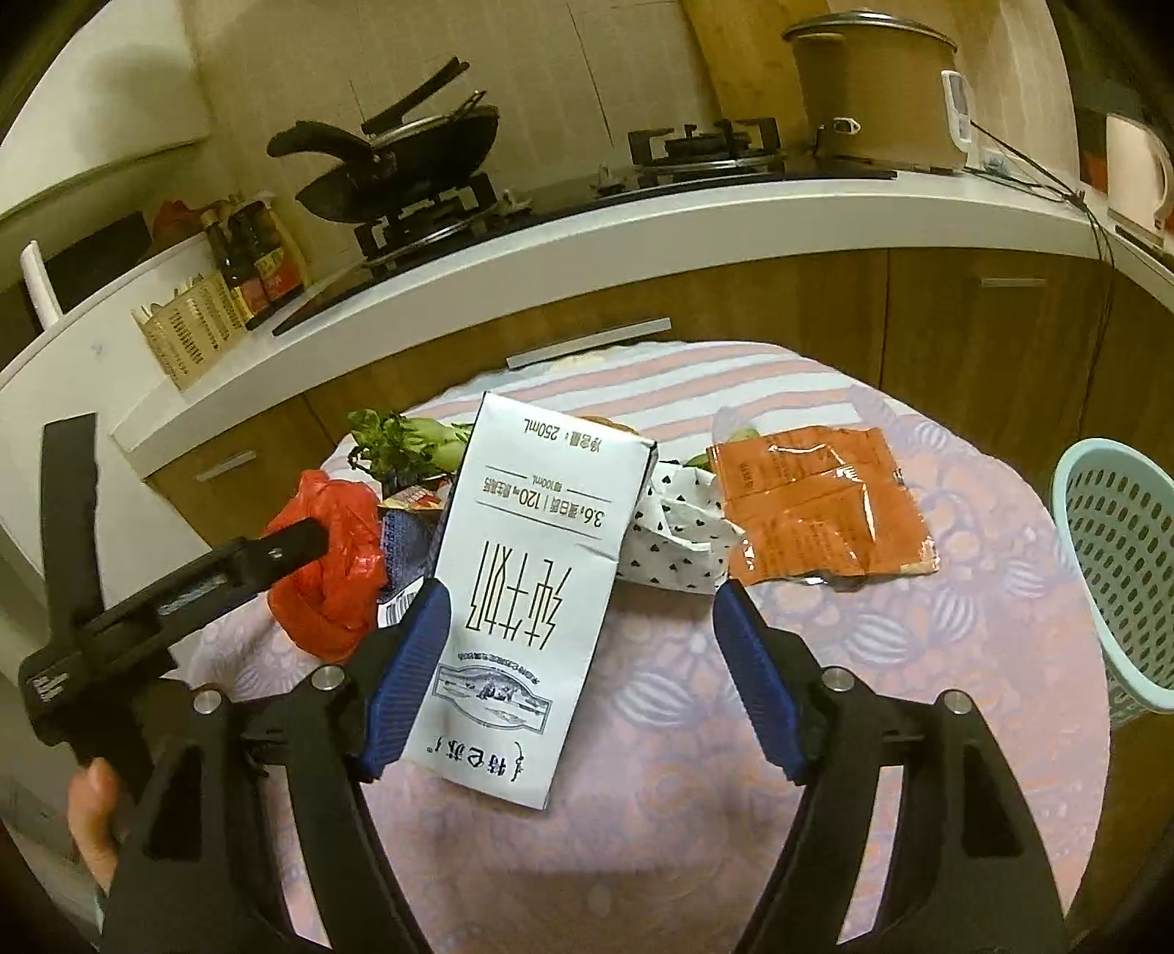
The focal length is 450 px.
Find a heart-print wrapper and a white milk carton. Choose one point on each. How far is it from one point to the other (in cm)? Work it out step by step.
Heart-print wrapper: pixel (676, 535), depth ≈ 17.0 cm
White milk carton: pixel (529, 587), depth ≈ 13.3 cm
Gap across the image ≈ 5.3 cm
Depth gap = 17.0 - 13.3 = 3.7 cm
Straight-line distance = √(gap across the image² + depth gap²) = √(5.3² + 3.7²) = 6.5 cm
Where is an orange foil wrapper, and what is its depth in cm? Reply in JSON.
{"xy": [821, 514], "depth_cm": 18.7}
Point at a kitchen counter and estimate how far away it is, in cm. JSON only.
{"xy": [587, 243], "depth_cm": 30.9}
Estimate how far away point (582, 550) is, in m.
0.132
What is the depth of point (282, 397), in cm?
38.2
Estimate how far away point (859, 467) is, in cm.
19.3
